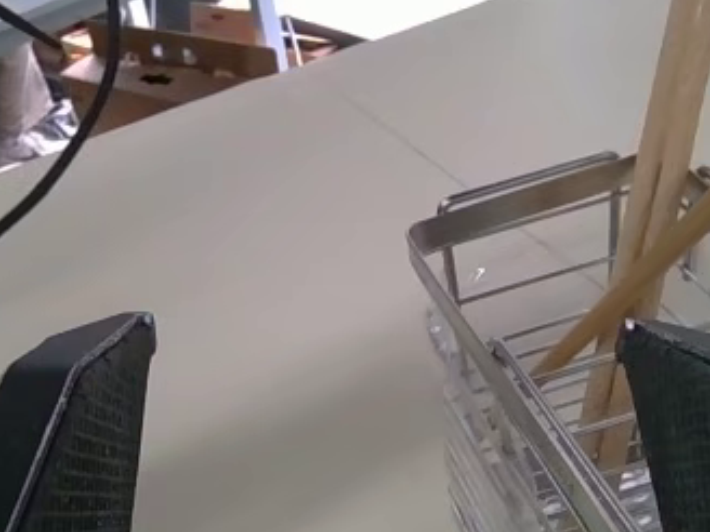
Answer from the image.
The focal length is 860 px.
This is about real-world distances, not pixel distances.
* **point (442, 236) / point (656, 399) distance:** 167 mm.
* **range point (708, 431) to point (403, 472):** 289 mm.
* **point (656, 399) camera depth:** 99 mm.
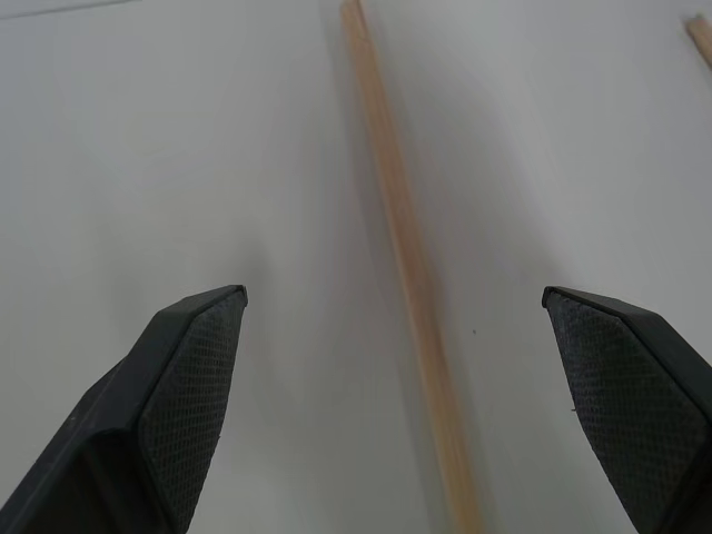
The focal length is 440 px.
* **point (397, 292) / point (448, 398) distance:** 33 mm.
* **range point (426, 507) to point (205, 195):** 110 mm.
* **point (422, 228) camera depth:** 134 mm.
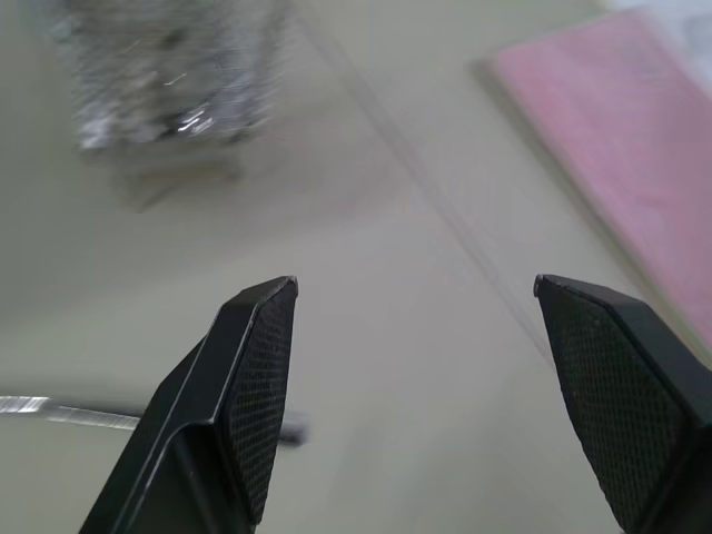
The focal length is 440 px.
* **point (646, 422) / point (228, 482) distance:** 60 mm.
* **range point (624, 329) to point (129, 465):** 73 mm.
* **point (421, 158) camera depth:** 307 mm.
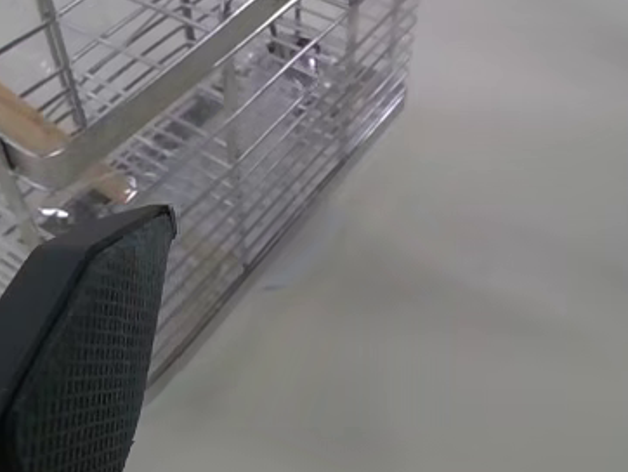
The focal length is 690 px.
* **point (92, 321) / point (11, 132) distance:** 131 mm.
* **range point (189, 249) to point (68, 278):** 186 mm.
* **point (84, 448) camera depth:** 72 mm.
